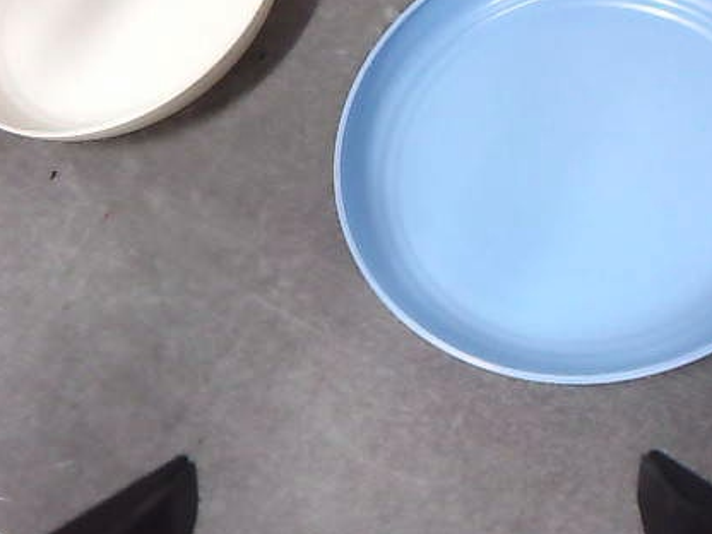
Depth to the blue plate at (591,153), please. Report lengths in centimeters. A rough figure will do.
32 cm.
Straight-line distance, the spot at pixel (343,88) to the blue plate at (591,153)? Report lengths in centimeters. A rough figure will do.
12 cm.
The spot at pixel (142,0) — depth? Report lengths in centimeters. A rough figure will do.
42 cm.
